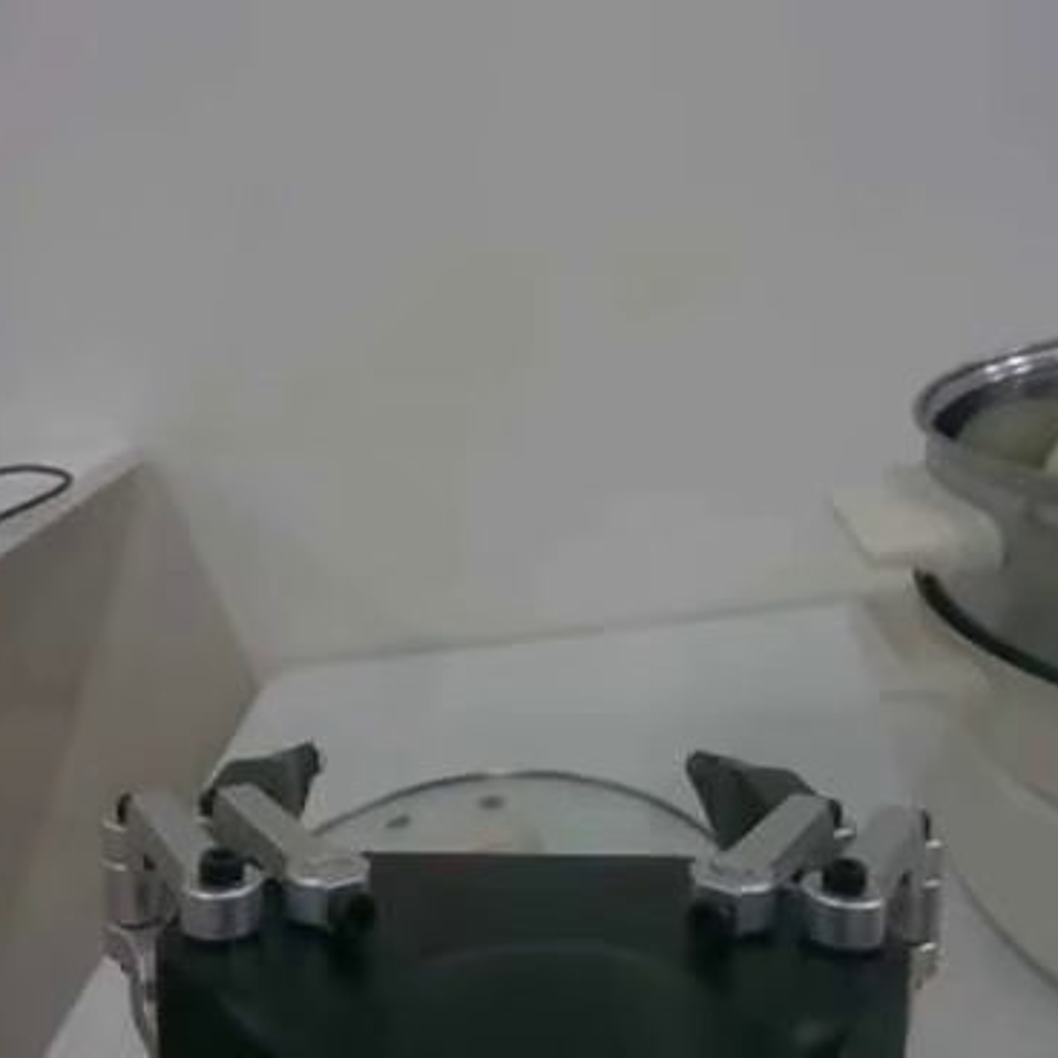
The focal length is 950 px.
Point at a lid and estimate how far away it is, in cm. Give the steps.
Position in the image: (559, 815)
Edges: (358, 809), (688, 814)
Size in the image = √((688 - 358)² + (814 - 809)²) = 330 px
Real size ≈ 19.6 cm
Depth = focal length × real size / size in the image = 950 × 19.6 / 330 = 56.4 cm
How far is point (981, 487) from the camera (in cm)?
34.1
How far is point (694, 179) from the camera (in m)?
0.662
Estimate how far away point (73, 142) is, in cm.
70.5
